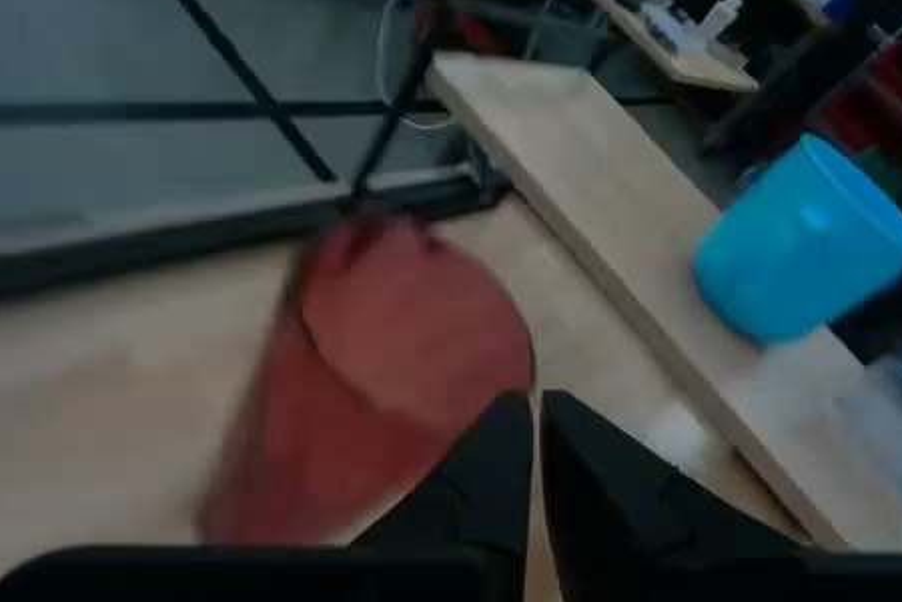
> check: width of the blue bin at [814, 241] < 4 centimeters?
No.
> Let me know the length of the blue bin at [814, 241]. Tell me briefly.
The longest side of the blue bin at [814, 241] is approximately 11.6 centimeters.
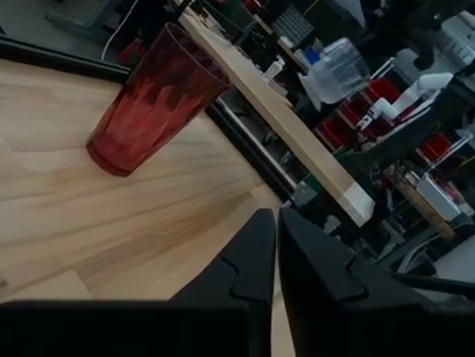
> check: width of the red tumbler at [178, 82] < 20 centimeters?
Yes.
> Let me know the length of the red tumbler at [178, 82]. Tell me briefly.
The longest side of the red tumbler at [178, 82] is approximately 17.2 centimeters.
